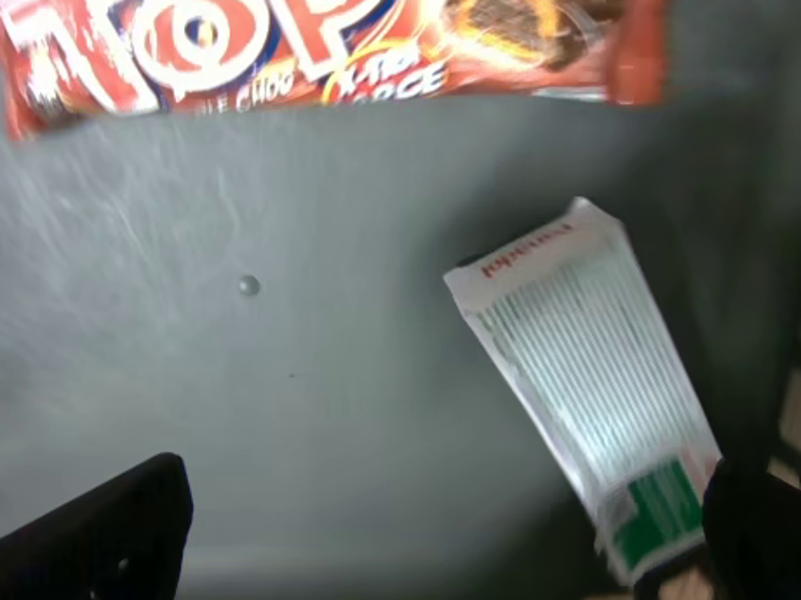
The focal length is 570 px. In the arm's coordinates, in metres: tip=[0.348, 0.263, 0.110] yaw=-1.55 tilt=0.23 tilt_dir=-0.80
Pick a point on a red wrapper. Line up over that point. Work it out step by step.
Red wrapper: pixel (122, 44)
Where the gripper would land: (392, 309)
Offset right in the picture ≈ -0.065 m
Offset up in the picture ≈ 0.076 m
Picture right, in the arm's axes = (cos(yaw), sin(yaw)) = (cos(-1.55), sin(-1.55)) = (0.021, -1.000)
Picture up, in the arm's axes = (-sin(yaw), cos(yaw)) = (1.000, 0.021)
Move = offset right × picture right + offset up × picture up = -0.065 × (0.021, -1.000) + 0.076 × (1.000, 0.021) = (0.075, 0.067) m
Target = tip + move = (0.348, 0.263) + (0.075, 0.067) = (0.423, 0.330) m
Length of the move = √(0.075² + 0.067²) = 0.101 m
Lined up already (within 0.02 m)? 0.101 ≥ 0.02, so no
